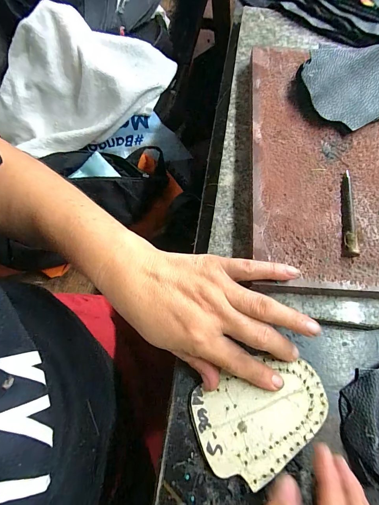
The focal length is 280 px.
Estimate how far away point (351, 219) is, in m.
0.24
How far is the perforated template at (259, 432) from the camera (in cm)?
22.1
